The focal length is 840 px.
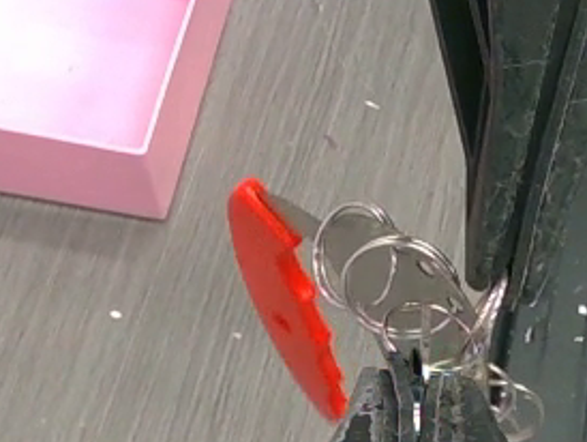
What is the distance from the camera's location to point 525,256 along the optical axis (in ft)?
0.49

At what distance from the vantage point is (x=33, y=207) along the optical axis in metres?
0.47

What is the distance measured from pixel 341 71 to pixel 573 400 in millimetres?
234

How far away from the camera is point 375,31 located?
524 millimetres

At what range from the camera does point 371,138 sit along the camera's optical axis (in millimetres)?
490

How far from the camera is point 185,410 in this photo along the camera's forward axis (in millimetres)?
423

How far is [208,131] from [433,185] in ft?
0.43

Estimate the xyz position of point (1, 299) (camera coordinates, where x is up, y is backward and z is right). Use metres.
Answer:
(-0.040, -0.450, -0.144)

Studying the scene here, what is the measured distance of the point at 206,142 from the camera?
48.9 cm

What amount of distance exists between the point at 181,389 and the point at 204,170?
0.405 feet

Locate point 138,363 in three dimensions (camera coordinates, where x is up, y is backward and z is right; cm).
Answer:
(-7.2, -43.4, -7.6)

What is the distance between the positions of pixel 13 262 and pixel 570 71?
1.235 feet

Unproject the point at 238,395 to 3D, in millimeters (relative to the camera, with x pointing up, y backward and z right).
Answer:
(-87, -425, -26)

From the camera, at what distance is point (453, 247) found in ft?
1.51

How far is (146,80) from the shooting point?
505 mm

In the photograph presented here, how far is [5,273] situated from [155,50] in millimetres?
153

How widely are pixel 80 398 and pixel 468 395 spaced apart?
335mm

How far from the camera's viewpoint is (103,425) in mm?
421
